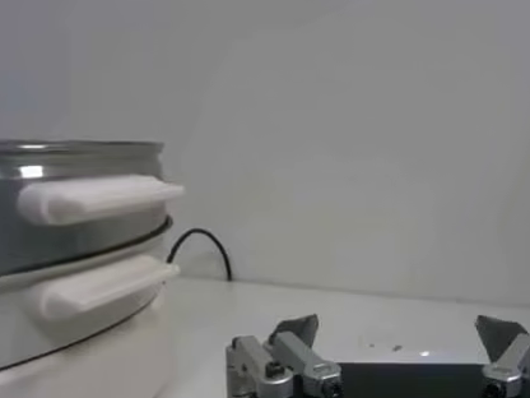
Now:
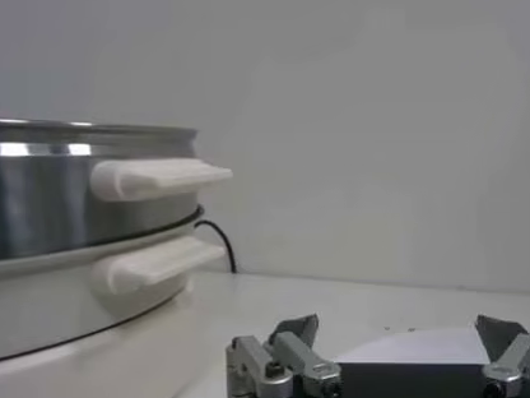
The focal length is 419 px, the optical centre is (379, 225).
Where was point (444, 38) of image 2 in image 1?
[437, 35]
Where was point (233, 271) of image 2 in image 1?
[229, 278]
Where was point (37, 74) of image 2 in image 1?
[45, 85]
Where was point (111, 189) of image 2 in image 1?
[38, 214]
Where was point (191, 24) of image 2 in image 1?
[185, 30]
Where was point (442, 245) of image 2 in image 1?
[441, 252]
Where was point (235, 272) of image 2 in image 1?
[229, 279]
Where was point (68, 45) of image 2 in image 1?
[71, 55]
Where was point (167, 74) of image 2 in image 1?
[164, 81]
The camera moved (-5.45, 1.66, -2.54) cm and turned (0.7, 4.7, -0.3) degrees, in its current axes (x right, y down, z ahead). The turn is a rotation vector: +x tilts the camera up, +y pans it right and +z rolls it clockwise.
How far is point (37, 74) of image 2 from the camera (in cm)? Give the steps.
In image 1: (45, 85)
Lens distortion: small
Corrected for the turn = (45, 85) rotated by (-0.7, -4.7, 0.3) degrees = (-13, 79)
Shift in x = -13 − 37 = -50 px
Pixels from centre = -13 − 379 = -392 px
Depth = (focal length × move right − pixels from centre × move ahead) / shift = (419 × (-5.45) − (-392) × (-2.54)) / (-50) = (-2283.55 − 995.68) / (-50) = -3279.23 / (-50) = 65.6 cm
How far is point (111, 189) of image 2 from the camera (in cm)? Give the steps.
In image 1: (38, 214)
Lens distortion: small
Corrected for the turn = (38, 214) rotated by (-0.7, -4.7, 0.3) degrees = (-23, 216)
Shift in x = -23 − 111 = -134 px
Pixels from centre = -23 − 379 = -402 px
Depth = (focal length × move right − pixels from centre × move ahead) / shift = (419 × (-5.45) − (-402) × (-2.54)) / (-134) = (-2283.55 − 1021.08) / (-134) = -3304.63 / (-134) = 24.7 cm
